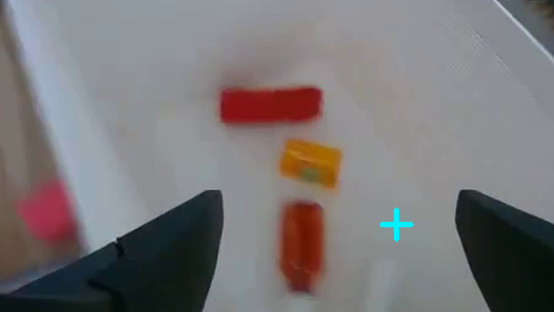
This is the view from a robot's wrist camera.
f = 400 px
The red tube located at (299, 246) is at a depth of 372 mm.
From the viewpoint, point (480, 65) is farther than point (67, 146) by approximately 90 mm.
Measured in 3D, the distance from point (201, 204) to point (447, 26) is 310 mm.
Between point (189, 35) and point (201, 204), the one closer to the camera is point (201, 204).
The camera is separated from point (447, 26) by 329 mm.
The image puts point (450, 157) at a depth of 373 mm.
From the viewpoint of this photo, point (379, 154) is 453 mm away.
